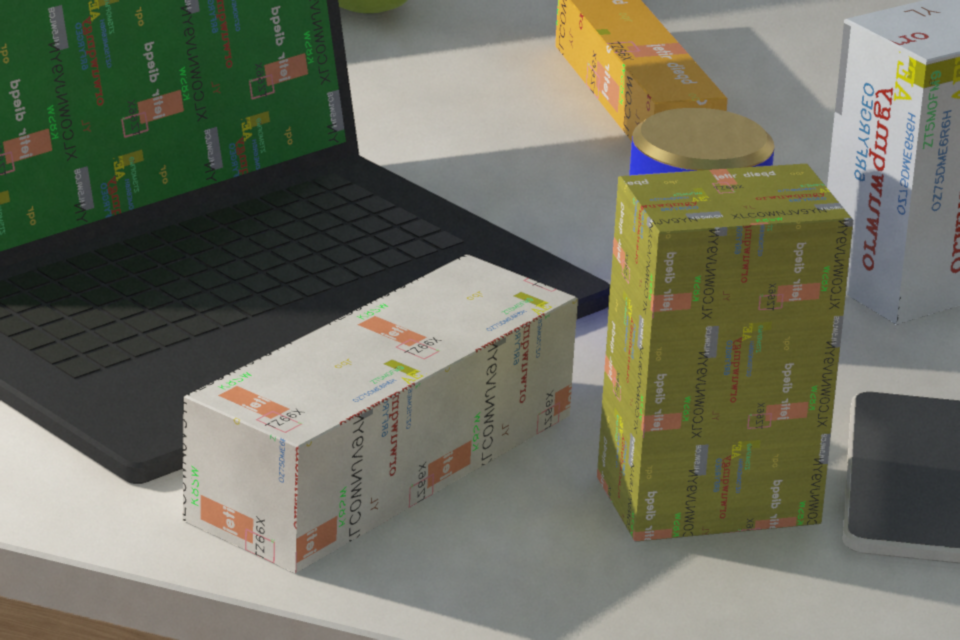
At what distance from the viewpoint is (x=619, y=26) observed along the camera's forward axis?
2.125m

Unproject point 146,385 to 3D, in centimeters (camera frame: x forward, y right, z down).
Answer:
(174.4, -16.7, 3.3)

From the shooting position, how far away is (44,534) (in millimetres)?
1633

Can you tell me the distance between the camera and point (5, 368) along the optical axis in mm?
1753

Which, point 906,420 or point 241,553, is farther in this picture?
point 906,420

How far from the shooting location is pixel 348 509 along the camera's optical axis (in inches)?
64.14

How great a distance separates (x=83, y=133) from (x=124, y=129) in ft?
0.089

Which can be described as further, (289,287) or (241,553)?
(289,287)

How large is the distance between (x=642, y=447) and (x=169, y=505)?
22.8 centimetres

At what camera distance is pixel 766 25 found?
88.40 inches

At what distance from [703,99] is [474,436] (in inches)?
15.96

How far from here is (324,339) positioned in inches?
65.99

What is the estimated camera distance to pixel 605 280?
1.902 m

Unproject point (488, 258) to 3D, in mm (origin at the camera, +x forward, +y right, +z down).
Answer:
(1892, 5, -33)

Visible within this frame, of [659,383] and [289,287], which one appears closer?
[659,383]

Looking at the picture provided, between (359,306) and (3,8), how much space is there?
244 mm

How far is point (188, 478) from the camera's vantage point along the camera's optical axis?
163.6cm
